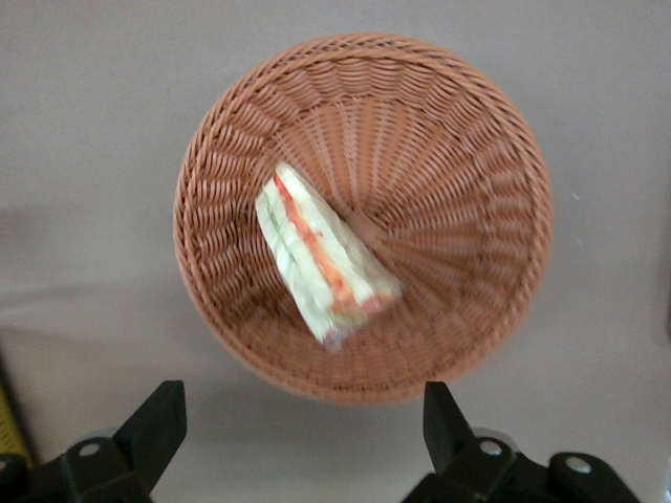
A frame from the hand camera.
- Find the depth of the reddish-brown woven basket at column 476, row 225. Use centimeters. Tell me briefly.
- The depth of the reddish-brown woven basket at column 476, row 225 is 35.0cm.
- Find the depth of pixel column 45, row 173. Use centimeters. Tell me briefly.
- The depth of pixel column 45, row 173 is 36.3cm.
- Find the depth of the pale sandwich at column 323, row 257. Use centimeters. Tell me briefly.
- The depth of the pale sandwich at column 323, row 257 is 27.0cm.
